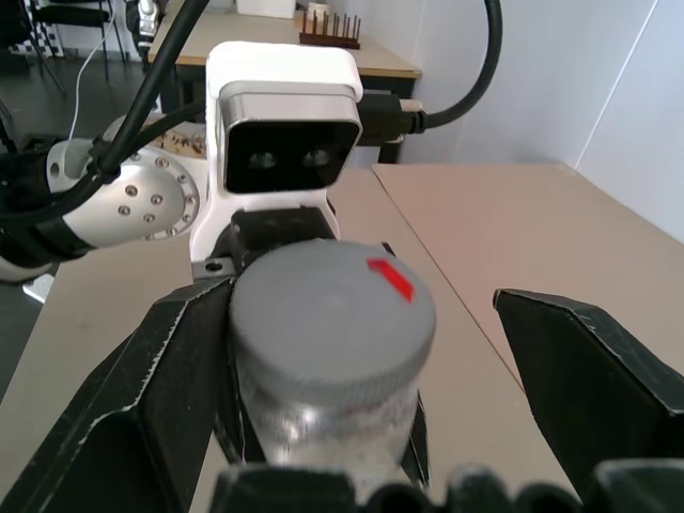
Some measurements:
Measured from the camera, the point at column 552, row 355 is 0.080 m away.
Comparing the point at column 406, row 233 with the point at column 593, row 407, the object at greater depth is the point at column 406, row 233.
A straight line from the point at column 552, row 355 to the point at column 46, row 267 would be 0.269 m long.
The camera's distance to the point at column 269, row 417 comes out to 0.091 m.
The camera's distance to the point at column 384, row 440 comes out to 0.096 m.
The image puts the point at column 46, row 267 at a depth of 0.245 m.
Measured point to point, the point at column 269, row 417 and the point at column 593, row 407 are 0.062 m apart.
